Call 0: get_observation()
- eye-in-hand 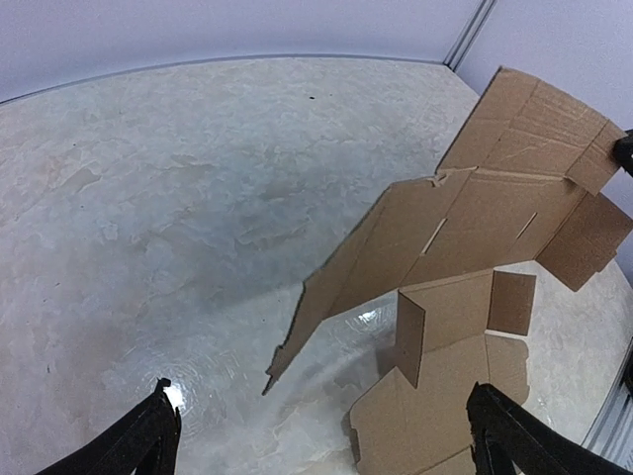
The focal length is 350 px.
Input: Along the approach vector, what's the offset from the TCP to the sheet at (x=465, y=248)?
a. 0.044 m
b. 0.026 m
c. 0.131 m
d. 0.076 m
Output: c
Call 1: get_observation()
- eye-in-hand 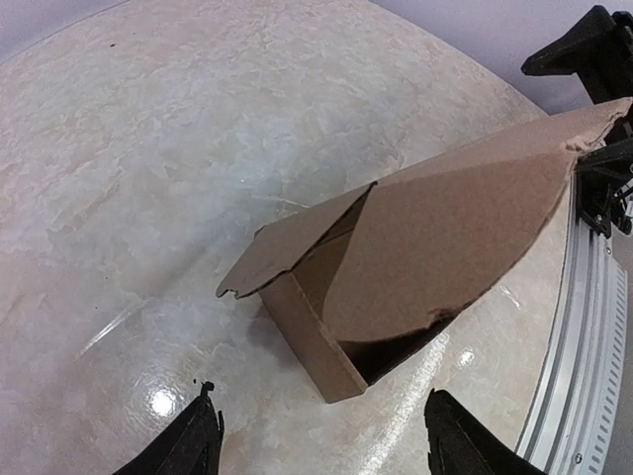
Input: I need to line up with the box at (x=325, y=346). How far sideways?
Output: right: 0.003 m
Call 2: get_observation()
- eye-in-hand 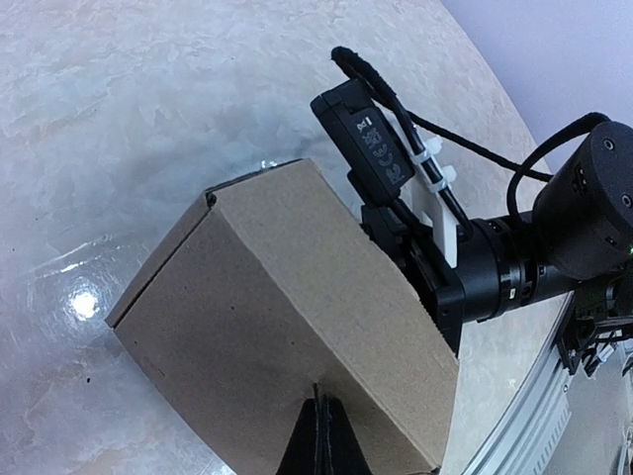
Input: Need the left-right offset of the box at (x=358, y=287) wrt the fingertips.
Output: right: 0.012 m
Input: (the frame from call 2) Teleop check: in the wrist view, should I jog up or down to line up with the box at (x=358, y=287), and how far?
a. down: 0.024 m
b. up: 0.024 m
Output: b
